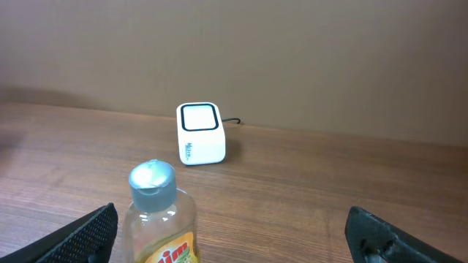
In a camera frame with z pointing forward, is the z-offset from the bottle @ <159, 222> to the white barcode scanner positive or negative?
positive
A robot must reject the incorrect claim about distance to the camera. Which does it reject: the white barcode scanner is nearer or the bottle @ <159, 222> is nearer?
the white barcode scanner is nearer
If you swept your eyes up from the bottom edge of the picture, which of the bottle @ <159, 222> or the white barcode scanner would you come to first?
the bottle
